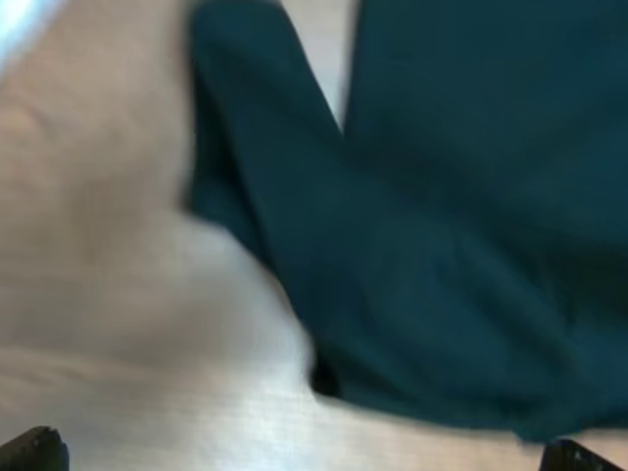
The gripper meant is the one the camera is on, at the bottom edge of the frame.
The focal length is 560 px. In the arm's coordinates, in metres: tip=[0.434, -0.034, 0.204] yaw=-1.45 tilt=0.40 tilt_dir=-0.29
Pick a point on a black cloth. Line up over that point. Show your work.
Black cloth: pixel (556, 243)
Spot straight below the gripper: (237, 288)
Error right in the picture ~ 0.189 m
Error up in the picture ~ 0.025 m
Picture right, in the arm's axes = (cos(yaw), sin(yaw)) = (cos(-1.45), sin(-1.45)) = (0.121, -0.993)
Picture up, in the arm's axes = (-sin(yaw), cos(yaw)) = (0.993, 0.121)
Move = error right * picture right + error up * picture up = 0.189 * (0.121, -0.993) + 0.025 * (0.993, 0.121) = (0.048, -0.185) m
New position = tip + move = (0.434, -0.034) + (0.048, -0.185) = (0.482, -0.219) m
Distance to move = sqrt(0.048**2 + (-0.185)**2) = 0.191 m
Lined up before moving (within 0.02 m)? 0.191 >= 0.02, so no
